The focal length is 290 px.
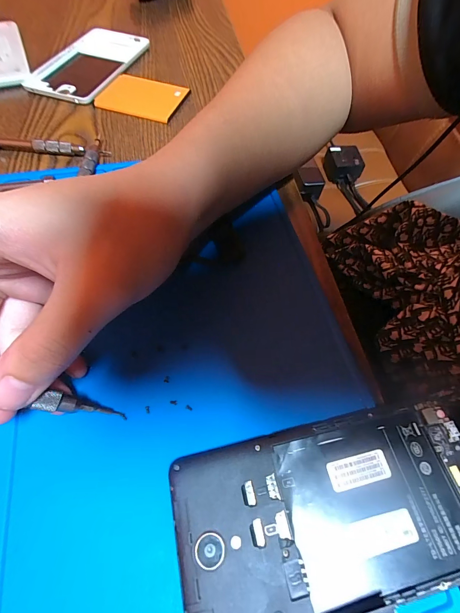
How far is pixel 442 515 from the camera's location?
13.5 centimetres

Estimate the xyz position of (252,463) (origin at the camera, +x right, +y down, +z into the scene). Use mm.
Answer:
(11, 76, 140)

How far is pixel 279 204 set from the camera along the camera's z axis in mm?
241

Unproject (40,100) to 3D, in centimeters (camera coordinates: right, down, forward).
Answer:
(-19.3, -21.0, 29.6)

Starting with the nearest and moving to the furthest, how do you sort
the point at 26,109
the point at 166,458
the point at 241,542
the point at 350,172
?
the point at 241,542 < the point at 166,458 < the point at 26,109 < the point at 350,172

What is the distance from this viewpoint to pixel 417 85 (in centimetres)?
22.4

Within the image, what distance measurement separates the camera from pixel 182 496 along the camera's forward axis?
131 millimetres

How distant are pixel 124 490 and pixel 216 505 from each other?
0.156 feet

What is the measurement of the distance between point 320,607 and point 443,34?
0.32m

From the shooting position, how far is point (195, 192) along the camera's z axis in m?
0.15

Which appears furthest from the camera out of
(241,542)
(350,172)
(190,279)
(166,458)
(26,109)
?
(350,172)

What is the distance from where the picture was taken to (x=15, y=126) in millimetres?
273

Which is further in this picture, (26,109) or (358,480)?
(26,109)

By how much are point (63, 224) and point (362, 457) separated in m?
0.17

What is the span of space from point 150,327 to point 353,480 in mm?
135

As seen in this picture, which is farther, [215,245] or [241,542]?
[215,245]

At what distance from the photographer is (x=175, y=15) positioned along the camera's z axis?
422 mm

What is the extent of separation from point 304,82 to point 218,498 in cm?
26.3

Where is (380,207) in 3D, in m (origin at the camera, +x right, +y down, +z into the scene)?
(0.263, -0.173, 0.509)

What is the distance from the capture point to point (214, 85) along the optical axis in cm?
33.4

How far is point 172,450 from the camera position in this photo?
0.485 ft

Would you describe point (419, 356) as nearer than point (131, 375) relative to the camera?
No

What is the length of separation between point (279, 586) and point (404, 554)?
58 millimetres
